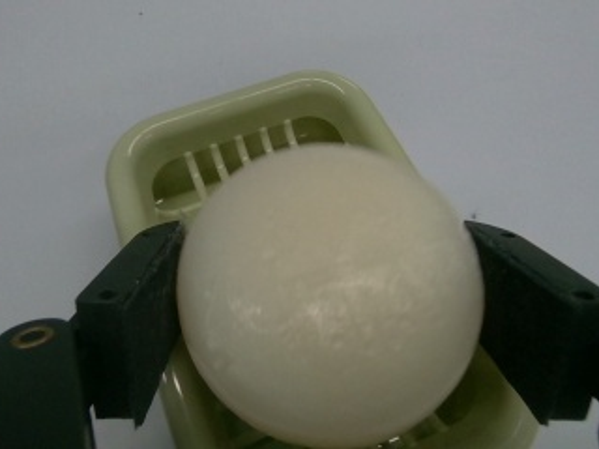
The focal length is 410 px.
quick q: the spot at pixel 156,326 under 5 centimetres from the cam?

No.

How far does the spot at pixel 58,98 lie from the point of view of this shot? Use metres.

0.165 metres.

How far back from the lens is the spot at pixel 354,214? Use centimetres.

7.6 centimetres.

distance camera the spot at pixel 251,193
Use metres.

0.081 metres.

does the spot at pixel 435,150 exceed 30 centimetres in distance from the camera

No.

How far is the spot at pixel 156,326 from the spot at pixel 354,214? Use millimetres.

42 millimetres.

